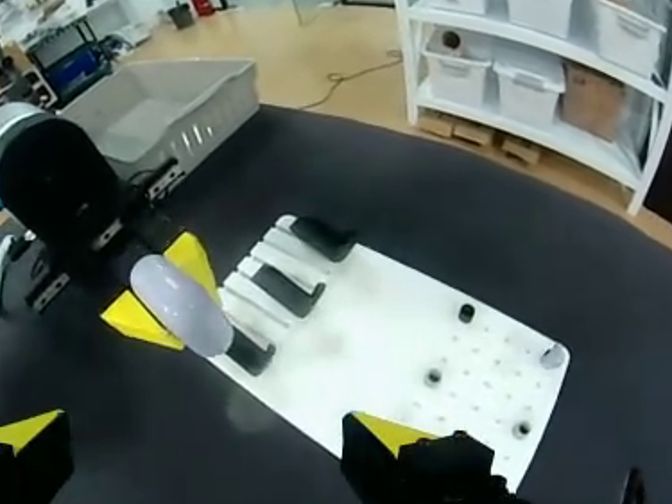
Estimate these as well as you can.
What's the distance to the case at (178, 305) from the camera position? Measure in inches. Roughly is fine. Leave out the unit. 6
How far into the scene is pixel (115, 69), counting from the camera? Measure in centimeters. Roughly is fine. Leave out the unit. 295
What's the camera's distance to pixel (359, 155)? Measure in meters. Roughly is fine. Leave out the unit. 0.43
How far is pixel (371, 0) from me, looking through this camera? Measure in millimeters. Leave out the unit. 2935
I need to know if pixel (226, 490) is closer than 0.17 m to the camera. no
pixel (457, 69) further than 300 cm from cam no
